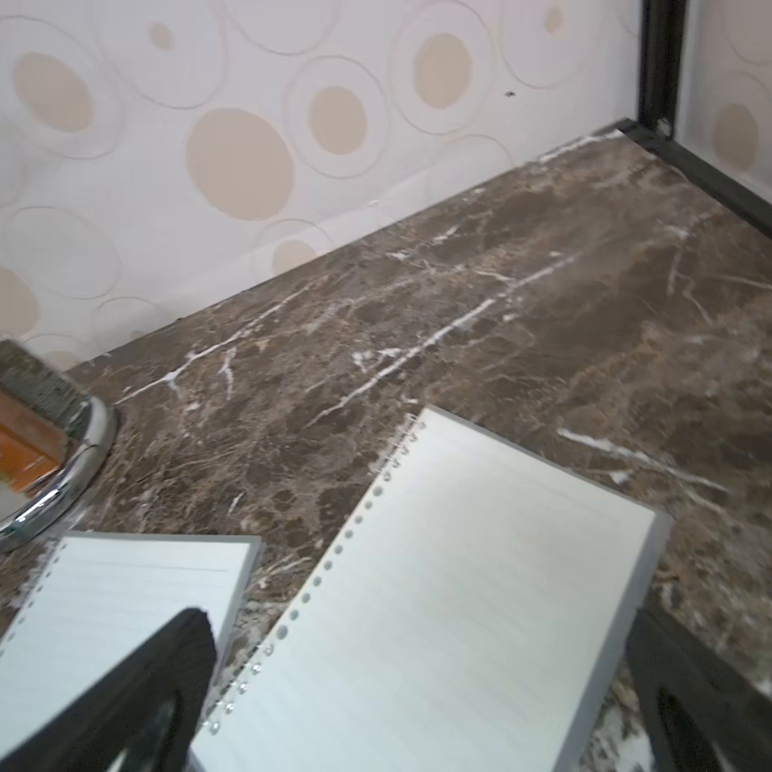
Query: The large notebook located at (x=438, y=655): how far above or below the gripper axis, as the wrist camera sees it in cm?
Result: Down 11.0 centimetres.
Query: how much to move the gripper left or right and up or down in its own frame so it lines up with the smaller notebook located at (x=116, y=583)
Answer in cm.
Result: Left 20.9 centimetres, down 15.8 centimetres.
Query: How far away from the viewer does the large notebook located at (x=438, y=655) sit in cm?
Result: Around 20.4 centimetres.
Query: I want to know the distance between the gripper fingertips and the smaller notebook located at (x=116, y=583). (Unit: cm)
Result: Around 29.8 centimetres.
